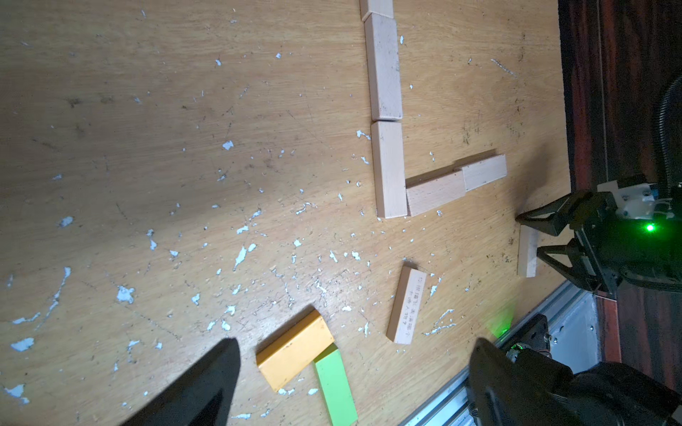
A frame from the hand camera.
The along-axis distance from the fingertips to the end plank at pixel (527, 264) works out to 23 centimeters.
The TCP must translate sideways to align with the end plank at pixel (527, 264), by 27 centimeters right.
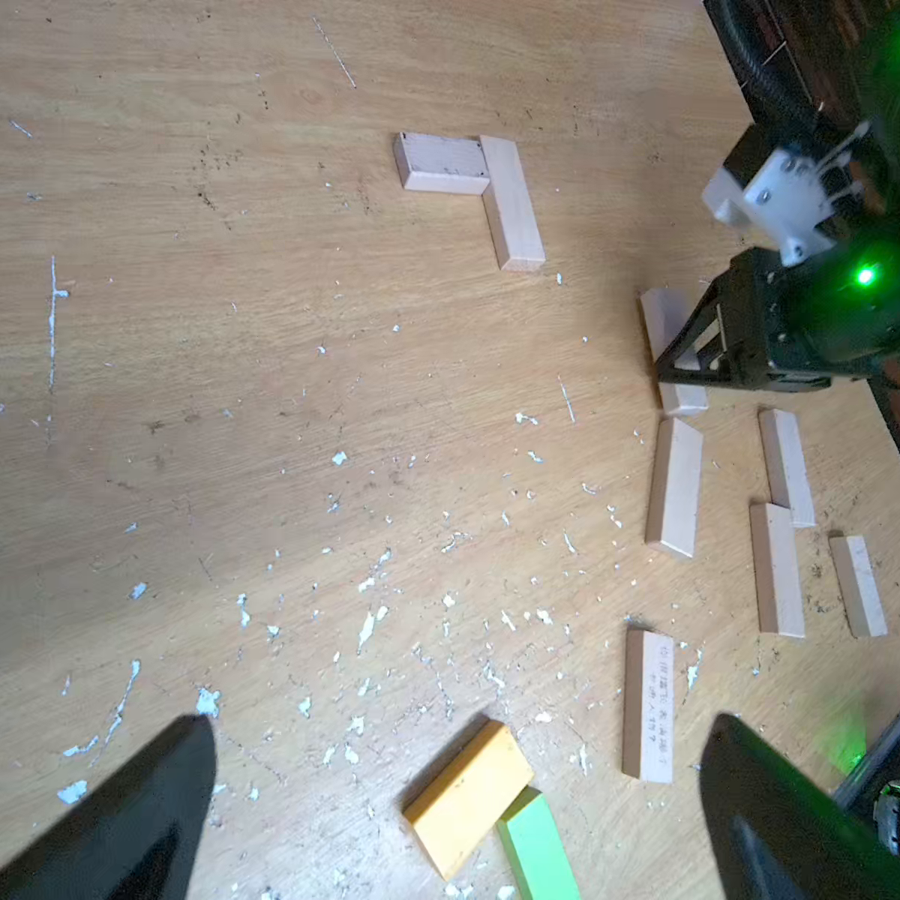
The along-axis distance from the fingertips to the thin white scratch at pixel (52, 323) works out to 16 centimeters.
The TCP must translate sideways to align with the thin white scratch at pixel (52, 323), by 17 centimeters left.
